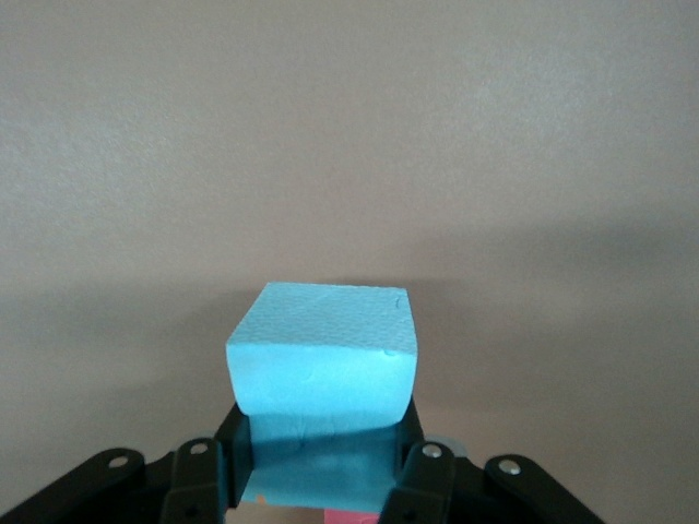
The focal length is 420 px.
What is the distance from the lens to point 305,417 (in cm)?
13.3

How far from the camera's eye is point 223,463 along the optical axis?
0.112m

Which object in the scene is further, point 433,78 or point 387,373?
point 433,78

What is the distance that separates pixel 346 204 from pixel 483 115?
82mm

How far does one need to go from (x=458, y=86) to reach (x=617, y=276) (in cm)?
13.1

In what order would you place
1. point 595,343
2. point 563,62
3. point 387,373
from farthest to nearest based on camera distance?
point 595,343 > point 563,62 > point 387,373

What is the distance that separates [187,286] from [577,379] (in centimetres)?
21.8

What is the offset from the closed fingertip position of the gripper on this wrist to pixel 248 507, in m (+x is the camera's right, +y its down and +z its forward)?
(-0.050, 0.077, 0.079)

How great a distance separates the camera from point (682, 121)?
0.696 ft

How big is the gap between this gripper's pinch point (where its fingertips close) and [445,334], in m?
0.091

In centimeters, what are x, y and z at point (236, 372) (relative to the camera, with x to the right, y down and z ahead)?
(-3.6, 3.3, 12.9)

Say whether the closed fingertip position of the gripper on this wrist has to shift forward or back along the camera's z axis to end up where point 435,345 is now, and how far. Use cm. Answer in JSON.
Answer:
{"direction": "forward", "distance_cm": 6.4}

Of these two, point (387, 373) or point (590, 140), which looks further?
point (590, 140)

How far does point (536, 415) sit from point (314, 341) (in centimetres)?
16.8

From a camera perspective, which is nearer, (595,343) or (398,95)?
(398,95)

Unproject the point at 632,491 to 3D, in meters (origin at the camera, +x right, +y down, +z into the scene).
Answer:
(0.162, 0.130, 0.243)

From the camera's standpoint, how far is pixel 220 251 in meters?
0.220

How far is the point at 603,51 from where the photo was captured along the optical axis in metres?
0.207

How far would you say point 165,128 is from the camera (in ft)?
0.692

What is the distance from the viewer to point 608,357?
0.757ft

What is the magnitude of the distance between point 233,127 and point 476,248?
0.455ft

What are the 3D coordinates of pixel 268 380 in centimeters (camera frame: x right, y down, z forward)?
(-2.6, 3.5, 13.0)

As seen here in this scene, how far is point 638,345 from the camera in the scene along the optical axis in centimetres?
23.0

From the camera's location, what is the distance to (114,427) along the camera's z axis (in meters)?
0.235

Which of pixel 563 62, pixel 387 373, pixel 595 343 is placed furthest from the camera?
pixel 595 343

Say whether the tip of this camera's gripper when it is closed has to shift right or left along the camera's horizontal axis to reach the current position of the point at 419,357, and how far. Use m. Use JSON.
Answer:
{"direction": "right", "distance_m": 0.047}

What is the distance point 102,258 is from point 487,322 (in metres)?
0.207
